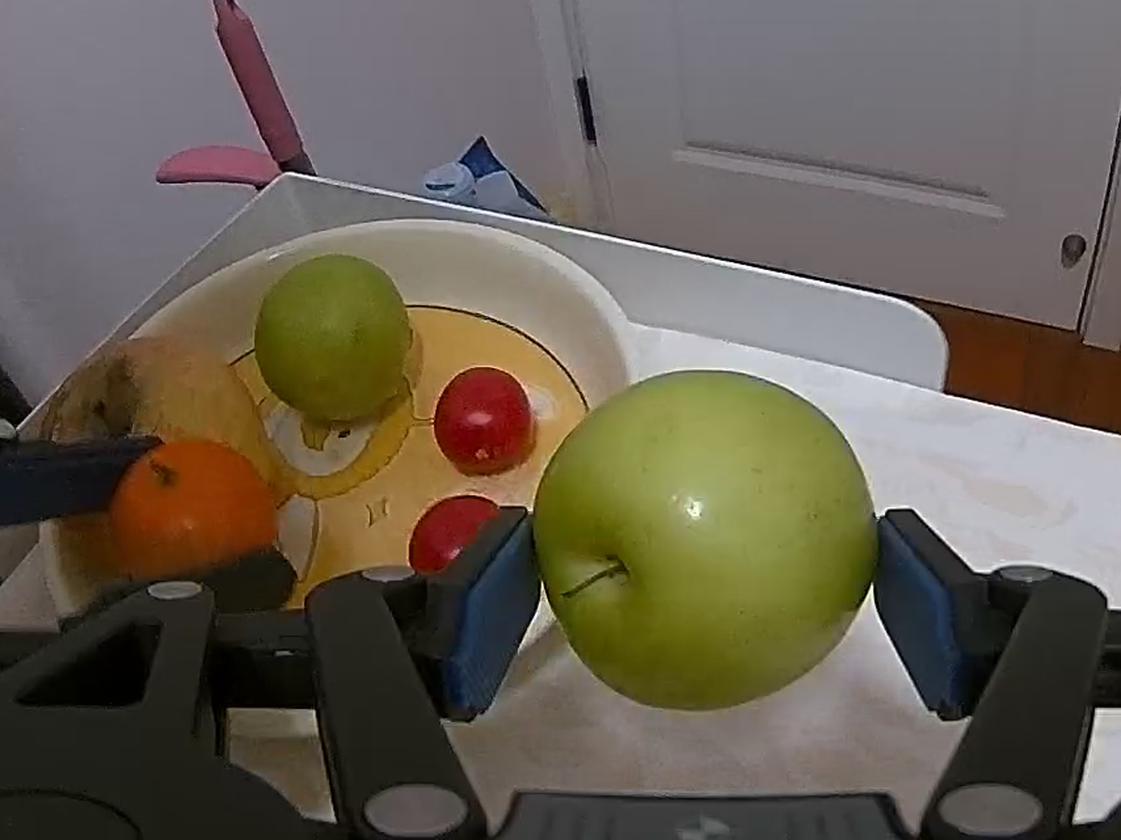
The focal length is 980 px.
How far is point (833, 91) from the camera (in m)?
1.282
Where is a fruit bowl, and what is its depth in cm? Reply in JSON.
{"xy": [492, 298], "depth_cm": 34.7}
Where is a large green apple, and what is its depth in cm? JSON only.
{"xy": [703, 522], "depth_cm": 12.1}
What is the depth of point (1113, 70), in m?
1.093
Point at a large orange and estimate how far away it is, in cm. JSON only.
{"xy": [194, 505], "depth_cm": 18.4}
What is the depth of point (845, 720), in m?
0.236
